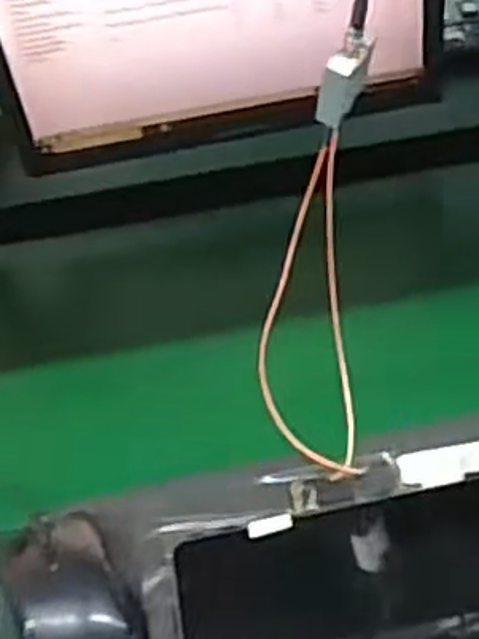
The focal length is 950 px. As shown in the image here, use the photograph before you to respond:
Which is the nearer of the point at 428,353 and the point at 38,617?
the point at 38,617

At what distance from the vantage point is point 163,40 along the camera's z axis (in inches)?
29.40

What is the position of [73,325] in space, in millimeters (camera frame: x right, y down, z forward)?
(-160, 3, 943)

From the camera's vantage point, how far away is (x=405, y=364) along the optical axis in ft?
2.605

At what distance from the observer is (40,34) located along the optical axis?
2.341 ft

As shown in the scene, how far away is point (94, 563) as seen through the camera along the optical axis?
1.792 feet

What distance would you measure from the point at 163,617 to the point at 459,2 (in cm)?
73.0

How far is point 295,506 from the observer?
574 millimetres

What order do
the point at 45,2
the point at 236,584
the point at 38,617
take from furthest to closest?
the point at 236,584
the point at 45,2
the point at 38,617

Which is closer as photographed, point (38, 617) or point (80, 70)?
point (38, 617)

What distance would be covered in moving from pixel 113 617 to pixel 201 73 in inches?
17.19

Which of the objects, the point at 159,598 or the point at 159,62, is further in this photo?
the point at 159,62

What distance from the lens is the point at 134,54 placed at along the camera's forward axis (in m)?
0.750

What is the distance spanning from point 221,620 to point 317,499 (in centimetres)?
24.5

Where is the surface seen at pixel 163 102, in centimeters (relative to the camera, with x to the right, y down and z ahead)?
(-6.4, -18.2, 78.6)

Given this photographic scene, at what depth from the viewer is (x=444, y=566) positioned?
0.817m

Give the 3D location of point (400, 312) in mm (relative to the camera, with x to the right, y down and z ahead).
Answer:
(134, -7, 789)

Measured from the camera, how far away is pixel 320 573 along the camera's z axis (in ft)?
2.601

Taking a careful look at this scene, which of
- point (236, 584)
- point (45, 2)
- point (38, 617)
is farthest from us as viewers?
point (236, 584)

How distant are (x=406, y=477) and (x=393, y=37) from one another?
0.384 metres

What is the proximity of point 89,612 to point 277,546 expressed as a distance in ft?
0.914

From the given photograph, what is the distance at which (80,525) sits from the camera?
1.856 feet

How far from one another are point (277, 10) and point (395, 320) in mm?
272
